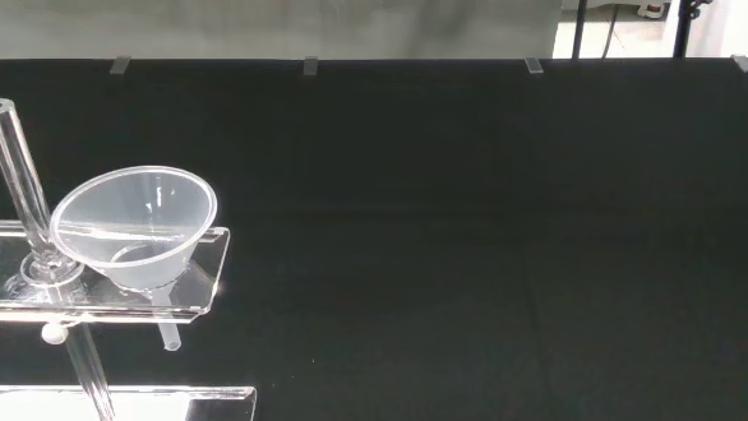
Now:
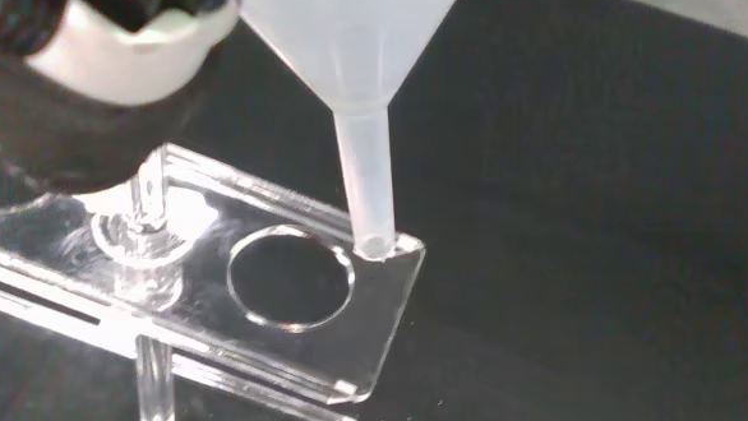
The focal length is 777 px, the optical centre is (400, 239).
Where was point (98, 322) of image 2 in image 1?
[49, 382]
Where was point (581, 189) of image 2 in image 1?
[386, 195]
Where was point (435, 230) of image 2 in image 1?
[284, 253]
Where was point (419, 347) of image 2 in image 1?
[288, 330]
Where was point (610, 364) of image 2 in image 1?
[428, 300]
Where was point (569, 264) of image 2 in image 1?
[387, 246]
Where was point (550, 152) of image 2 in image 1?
[359, 177]
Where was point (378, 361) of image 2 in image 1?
[210, 291]
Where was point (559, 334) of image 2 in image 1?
[388, 293]
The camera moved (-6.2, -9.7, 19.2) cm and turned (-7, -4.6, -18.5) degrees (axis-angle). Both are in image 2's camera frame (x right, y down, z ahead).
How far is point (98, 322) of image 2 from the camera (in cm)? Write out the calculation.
Match in image 1: (49, 382)
Lens distortion: small
Corrected for the turn = (49, 382) rotated by (7, 4.6, 18.5) degrees = (112, 180)
Parallax in y = 180 − 322 = -142 px
Pixels from centre = 180 − 239 = -59 px
Depth = (focal length × move down − pixels from centre × move ahead) / parallax = (777 × (-9.7) − (-59) × 19.2) / (-142) = (-7536.9 − (-1132.8)) / (-142) = -6404.1 / (-142) = 45.1 cm
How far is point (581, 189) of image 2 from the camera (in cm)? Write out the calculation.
Match in image 1: (386, 195)
Lens distortion: small
Corrected for the turn = (386, 195) rotated by (7, 4.6, 18.5) degrees = (478, 108)
Parallax in x = 478 − 581 = -103 px
Pixels from centre = 478 − 400 = 78 px
Depth = (focal length × move right − pixels from centre × move ahead) / parallax = (777 × (-6.2) − 78 × 19.2) / (-103) = (-4817.4 − 1497.6) / (-103) = -6315 / (-103) = 61.3 cm
